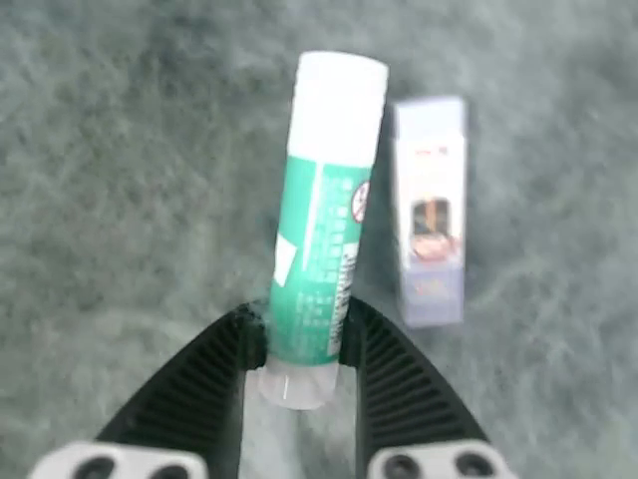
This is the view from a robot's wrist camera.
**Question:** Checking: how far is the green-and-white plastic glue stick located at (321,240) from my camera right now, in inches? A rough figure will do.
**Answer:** 4 inches

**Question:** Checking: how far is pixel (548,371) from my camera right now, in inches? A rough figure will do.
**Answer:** 6 inches

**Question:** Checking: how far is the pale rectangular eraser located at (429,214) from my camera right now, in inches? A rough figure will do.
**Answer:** 5 inches

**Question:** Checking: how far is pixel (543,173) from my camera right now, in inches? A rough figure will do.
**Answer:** 5 inches

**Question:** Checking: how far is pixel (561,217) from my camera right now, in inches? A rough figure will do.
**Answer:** 5 inches

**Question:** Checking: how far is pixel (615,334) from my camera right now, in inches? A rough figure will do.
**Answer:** 6 inches

